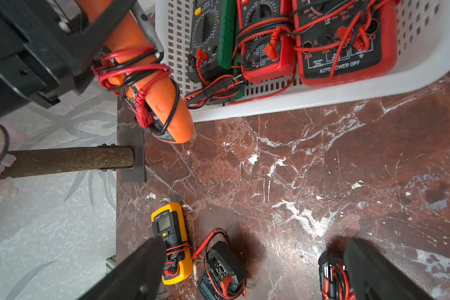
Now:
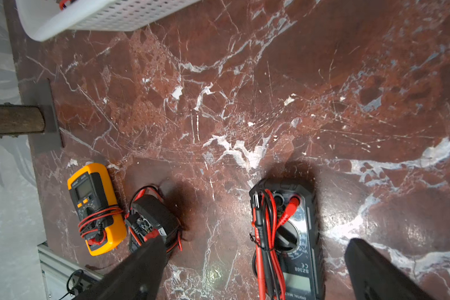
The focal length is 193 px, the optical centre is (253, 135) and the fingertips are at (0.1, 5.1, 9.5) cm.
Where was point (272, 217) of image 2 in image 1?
[344, 291]
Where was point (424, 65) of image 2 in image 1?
out of view
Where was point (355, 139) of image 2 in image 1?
[421, 232]
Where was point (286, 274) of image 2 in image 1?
out of view
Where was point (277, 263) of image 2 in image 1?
out of view
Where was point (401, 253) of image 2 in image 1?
out of view
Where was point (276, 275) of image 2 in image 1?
out of view
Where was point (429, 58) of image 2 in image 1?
out of view
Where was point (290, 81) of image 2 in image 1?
[358, 170]
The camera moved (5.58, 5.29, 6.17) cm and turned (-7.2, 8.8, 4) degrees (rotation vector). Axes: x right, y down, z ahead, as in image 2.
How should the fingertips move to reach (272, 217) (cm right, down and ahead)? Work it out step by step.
Same point in image 1: (344, 291)
Lens distortion: small
With the camera's turn undone = (344, 291) rotated by (7.2, -8.8, -4) degrees = (313, 242)
Disparity in x = 313 - 272 = 41 px
Pixels from centre = 313 - 253 = 60 px
Depth = (focal length × move right - pixels from centre × move ahead) / disparity = (193 × 5.58 - 60 × 6.17) / 41 = (1076.94 - 370.2) / 41 = 706.74 / 41 = 17.2 cm
Right of the camera ≈ 1.7 cm
Down from the camera ≈ 6.8 cm
From the fingertips = (right, down, depth) - fingertips = (1.7, 6.8, 17.2) - (0.1, 5.1, 9.5) = (1.6, 1.7, 7.7) cm
Would the fingertips close on that exact spot? no
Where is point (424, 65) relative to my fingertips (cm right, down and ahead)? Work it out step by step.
Same point in image 1: out of view, so can't triangulate
Depth ≈ 15.5 cm
Right of the camera ≈ 13.7 cm
Down from the camera ≈ -5.3 cm
From the fingertips = (right, down, depth) - fingertips = (13.7, -5.3, 15.5) - (0.1, 5.1, 9.5) = (13.6, -10.4, 6.0) cm
Would the fingertips close on that exact spot? no
